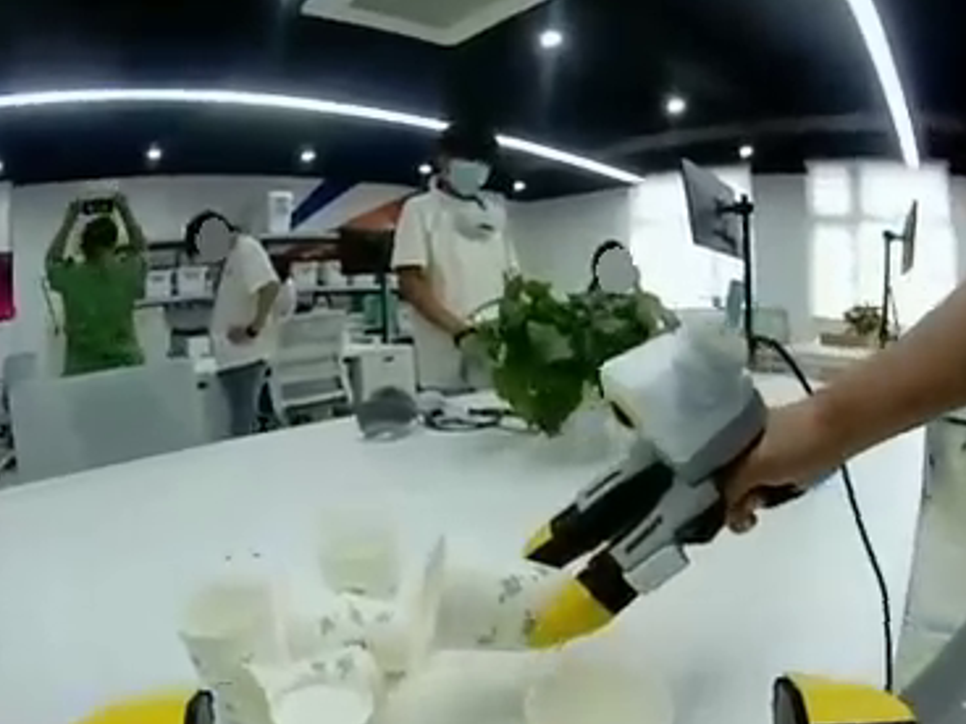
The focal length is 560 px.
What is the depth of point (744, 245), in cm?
216.2
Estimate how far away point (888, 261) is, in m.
2.38
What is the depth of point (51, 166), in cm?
345.5
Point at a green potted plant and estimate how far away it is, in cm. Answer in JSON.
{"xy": [544, 342], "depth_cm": 84.2}
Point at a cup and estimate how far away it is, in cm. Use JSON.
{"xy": [597, 720], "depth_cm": 23.6}
